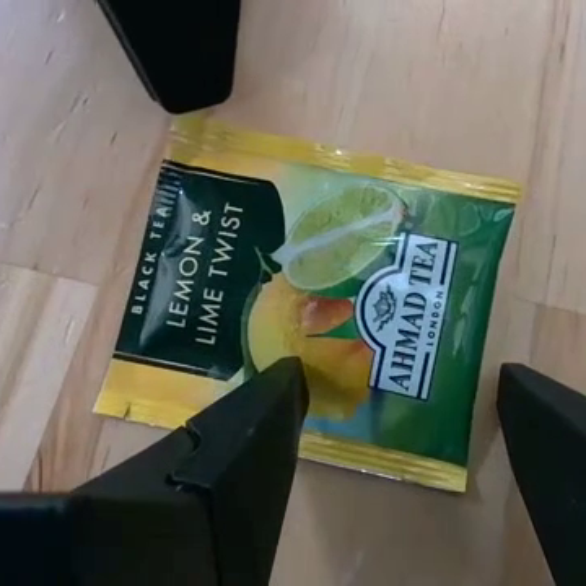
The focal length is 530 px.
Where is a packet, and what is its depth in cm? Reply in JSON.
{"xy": [321, 253], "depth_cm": 10.7}
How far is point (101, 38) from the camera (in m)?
0.128
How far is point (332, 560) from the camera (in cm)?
10.1
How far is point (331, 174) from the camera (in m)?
0.110
